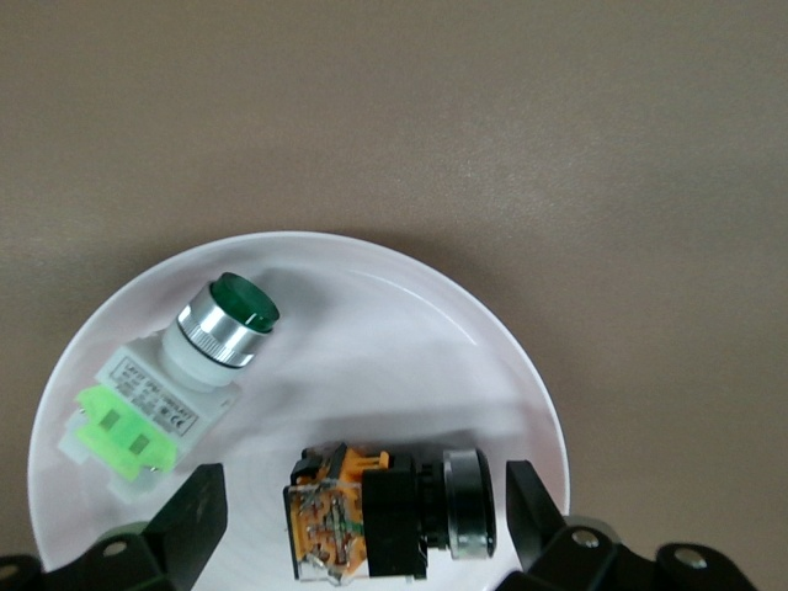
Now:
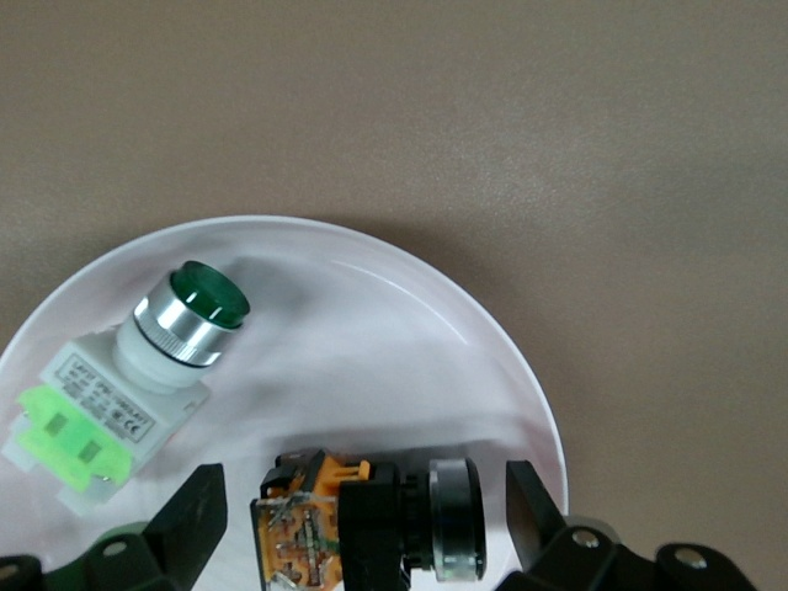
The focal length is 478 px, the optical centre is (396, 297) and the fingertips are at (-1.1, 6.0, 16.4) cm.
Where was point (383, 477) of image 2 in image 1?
[401, 466]
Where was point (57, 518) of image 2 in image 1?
[102, 507]
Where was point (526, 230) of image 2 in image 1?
[527, 241]
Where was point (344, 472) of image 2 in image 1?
[365, 462]
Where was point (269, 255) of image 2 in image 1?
[294, 266]
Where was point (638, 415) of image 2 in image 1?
[633, 407]
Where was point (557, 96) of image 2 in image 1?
[553, 120]
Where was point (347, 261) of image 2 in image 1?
[365, 271]
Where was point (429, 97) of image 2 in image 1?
[438, 122]
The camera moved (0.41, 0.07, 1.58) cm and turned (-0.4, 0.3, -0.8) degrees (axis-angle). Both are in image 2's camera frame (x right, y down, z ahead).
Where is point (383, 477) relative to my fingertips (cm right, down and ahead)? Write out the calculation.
In image 1: (401, 466)
Lens distortion: small
Without the rotation = (401, 466) rotated by (0.4, -0.3, 0.8) degrees = (396, 462)
Shift in y = 462 - 477 = -15 px
Pixels from centre = 462 - 297 = 165 px
Depth = (focal length · move down - pixels from centre · move ahead) / shift = (478 · 0.07 - 165 · 1.58) / (-15) = (33.46 - 260.7) / (-15) = -227.24 / (-15) = 15.1 cm
Right of the camera = (x - centre x) · depth / focal length = (383 - 396) · 15.1 / 478 = -0.4 cm
Down from the camera = (y - centre y) · depth / focal length = (477 - 297) · 15.1 / 478 = 5.7 cm
From the fingertips = (right, down, depth) - fingertips = (-0.4, 5.7, 15.1) - (-1.1, 6.0, 16.4) = (0.7, -0.3, -1.3) cm
Would the fingertips close on that exact spot? yes
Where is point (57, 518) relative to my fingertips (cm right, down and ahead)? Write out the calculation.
In image 1: (102, 507)
Lens distortion: small
Without the rotation = (102, 507) rotated by (0.4, -0.3, 0.8) degrees = (97, 500)
Shift in x = 97 - 57 = 40 px
Pixels from centre = 97 - 396 = -299 px
Depth = (focal length · move right - pixels from centre · move ahead) / shift = (478 · 0.41 - (-299) · 1.58) / 40 = (195.98 - (-472.42)) / 40 = 668.4 / 40 = 16.7 cm
Right of the camera ≈ -12.0 cm
Down from the camera ≈ 7.8 cm
From the fingertips = (right, down, depth) - fingertips = (-12.0, 7.8, 16.7) - (-1.1, 6.0, 16.4) = (-10.9, 1.8, 0.3) cm
Would the fingertips close on that exact spot? no
